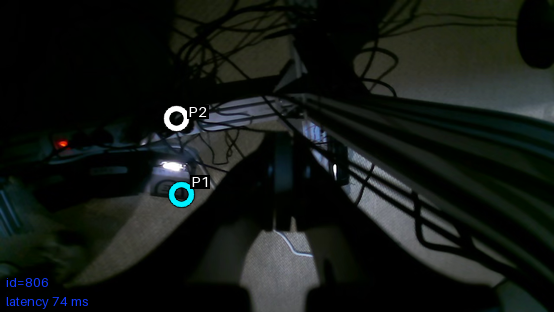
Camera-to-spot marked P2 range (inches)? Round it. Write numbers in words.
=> eighteen inches
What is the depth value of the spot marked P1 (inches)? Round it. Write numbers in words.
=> twenty-one inches
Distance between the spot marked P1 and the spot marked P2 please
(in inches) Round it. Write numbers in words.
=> seven inches
